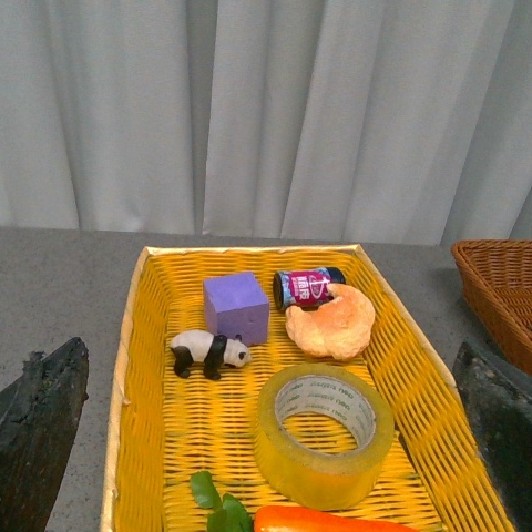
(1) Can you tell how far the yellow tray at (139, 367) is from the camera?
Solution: 40.2 cm
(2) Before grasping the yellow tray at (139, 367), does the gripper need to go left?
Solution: yes
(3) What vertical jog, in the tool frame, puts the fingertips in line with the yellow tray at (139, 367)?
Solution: down by 20.8 cm
